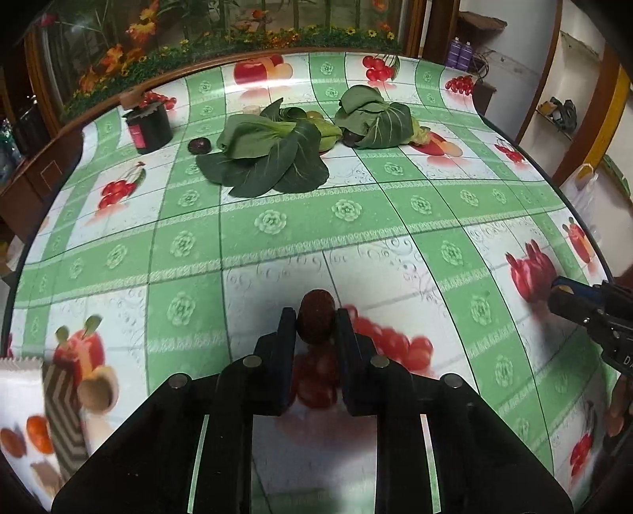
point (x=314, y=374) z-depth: 11.8 centimetres
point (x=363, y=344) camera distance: 9.3 centimetres
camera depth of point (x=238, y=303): 13.9 centimetres
